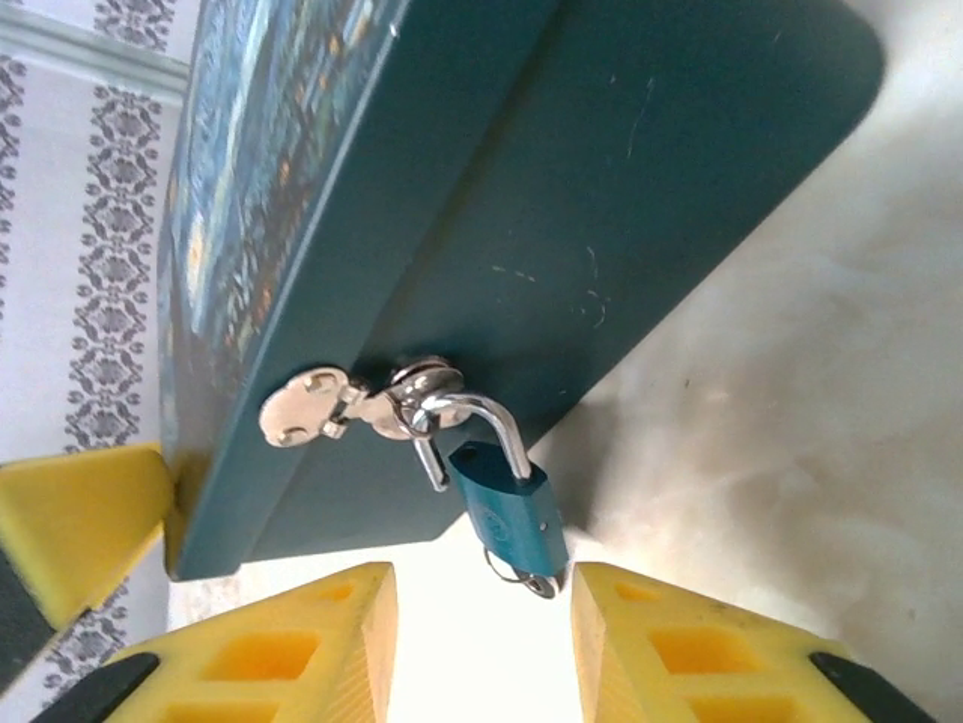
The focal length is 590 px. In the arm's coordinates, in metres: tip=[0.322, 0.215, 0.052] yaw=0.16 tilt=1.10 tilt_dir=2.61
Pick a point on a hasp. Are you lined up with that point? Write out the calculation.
Hasp: pixel (325, 407)
Going straight down, the gripper lands at: (659, 565)
Gap right in the picture ≈ -0.016 m
Gap up in the picture ≈ 0.030 m
Picture right, in the arm's axes = (cos(yaw), sin(yaw)) = (cos(0.16), sin(0.16)) = (0.987, 0.159)
Picture up, in the arm's axes = (-sin(yaw), cos(yaw)) = (-0.159, 0.987)
Move = gap right · picture right + gap up · picture up = -0.016 · (0.987, 0.159) + 0.030 · (-0.159, 0.987) = (-0.021, 0.027) m
Goal = tip + move = (0.322, 0.215) + (-0.021, 0.027) = (0.301, 0.242) m
Distance to move = √((-0.021)² + 0.027²) = 0.034 m
Lined up (within 0.02 m)? 0.034 ≥ 0.02, so no
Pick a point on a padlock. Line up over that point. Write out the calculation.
Padlock: pixel (509, 509)
Going straight down, the gripper lands at: (659, 565)
Gap right in the picture ≈ -0.013 m
Gap up in the picture ≈ 0.011 m
Picture right, in the arm's axes = (cos(yaw), sin(yaw)) = (cos(0.16), sin(0.16)) = (0.987, 0.159)
Picture up, in the arm's axes = (-sin(yaw), cos(yaw)) = (-0.159, 0.987)
Move = gap right · picture right + gap up · picture up = -0.013 · (0.987, 0.159) + 0.011 · (-0.159, 0.987) = (-0.015, 0.009) m
Goal = tip + move = (0.322, 0.215) + (-0.015, 0.009) = (0.307, 0.224) m
Distance to move = √((-0.015)² + 0.009²) = 0.017 m
Already lined up (within 0.02 m)? 0.017 < 0.02, so yes
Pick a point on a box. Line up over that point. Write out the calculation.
Box: pixel (647, 196)
Going straight down, the gripper lands at: (659, 565)
Gap right in the picture ≈ 0.025 m (as if seen from straight overhead; perspective puts the point's pixel left of the landing spot)
Gap up in the picture ≈ 0.060 m
Picture right, in the arm's axes = (cos(yaw), sin(yaw)) = (cos(0.16), sin(0.16)) = (0.987, 0.159)
Picture up, in the arm's axes = (-sin(yaw), cos(yaw)) = (-0.159, 0.987)
Move = gap right · picture right + gap up · picture up = 0.025 · (0.987, 0.159) + 0.060 · (-0.159, 0.987) = (0.015, 0.063) m
Goal = tip + move = (0.322, 0.215) + (0.015, 0.063) = (0.337, 0.278) m
Distance to move = √(0.015² + 0.063²) = 0.065 m
Already lined up (within 0.02 m)? 0.065 ≥ 0.02, so no
